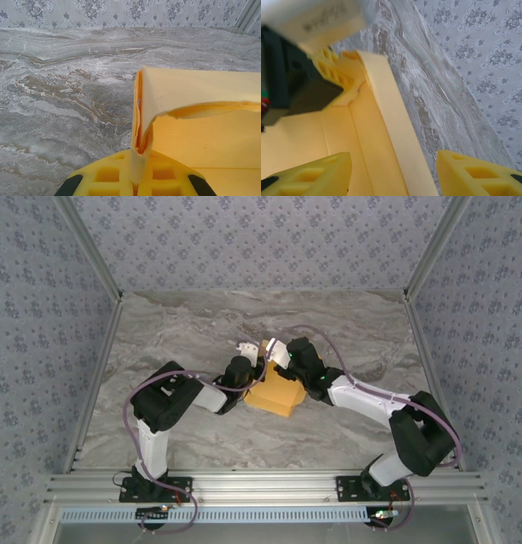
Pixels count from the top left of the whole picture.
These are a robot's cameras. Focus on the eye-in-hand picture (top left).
**what move, relative to the hand itself, reaches the box at pixel (195,94)**
Right: 0.022 m; up: 0.048 m; back: 0.015 m

